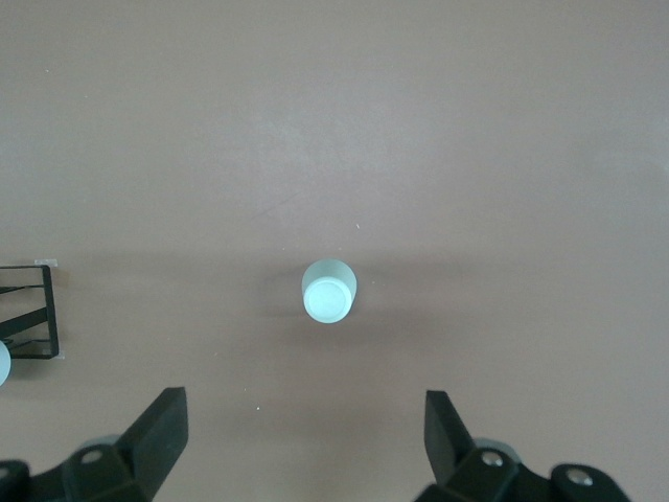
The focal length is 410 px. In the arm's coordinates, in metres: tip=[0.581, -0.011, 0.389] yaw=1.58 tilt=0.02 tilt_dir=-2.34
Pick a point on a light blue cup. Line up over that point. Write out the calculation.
Light blue cup: at (328, 281)
Spot straight below the gripper: (328, 275)
Error right in the picture ≈ 0.000 m
Error up in the picture ≈ -0.006 m
Picture right, in the arm's axes = (cos(yaw), sin(yaw)) = (cos(1.58), sin(1.58)) = (-0.009, 1.000)
Picture up, in the arm's axes = (-sin(yaw), cos(yaw)) = (-1.000, -0.009)
Move = error right × picture right + error up × picture up = 0.000 × (-0.009, 1.000) + (-0.006) × (-1.000, -0.009) = (0.006, 0.000) m
Goal = tip + move = (0.581, -0.011) + (0.006, 0.000) = (0.587, -0.011) m
Length of the move = √(0.006² + 0.000²) = 0.006 m
Lined up before moving (within 0.02 m)? 0.006 < 0.02, so yes
